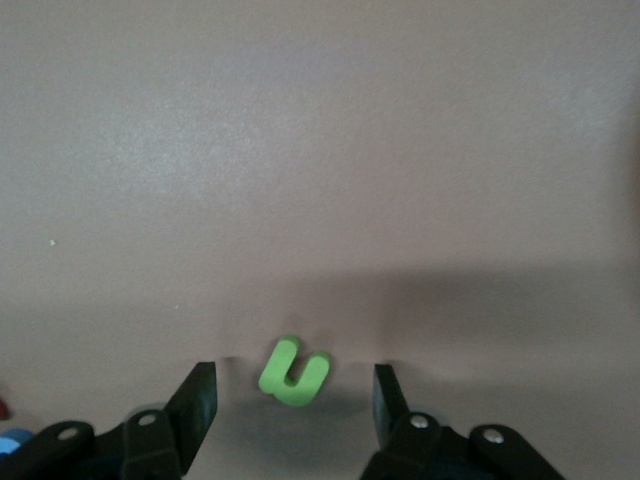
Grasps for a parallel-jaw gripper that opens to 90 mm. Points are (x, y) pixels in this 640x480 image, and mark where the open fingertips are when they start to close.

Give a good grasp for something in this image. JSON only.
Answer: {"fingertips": [[246, 345], [345, 395]]}

